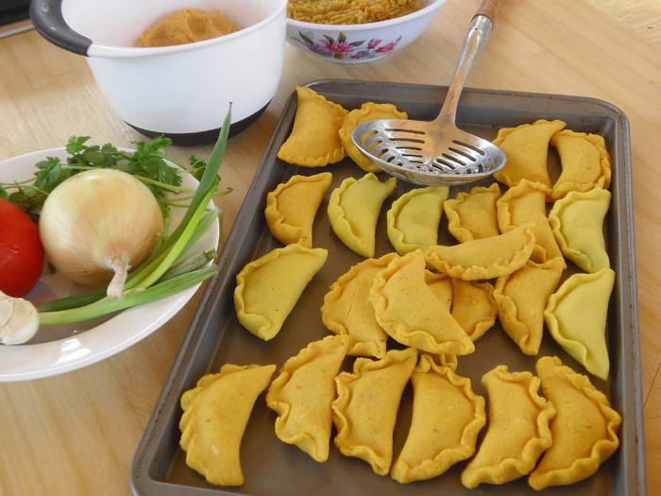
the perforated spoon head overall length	121 mm
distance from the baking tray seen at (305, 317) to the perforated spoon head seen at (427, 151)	178 mm
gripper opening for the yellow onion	77 mm
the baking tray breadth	281 mm
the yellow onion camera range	525 mm
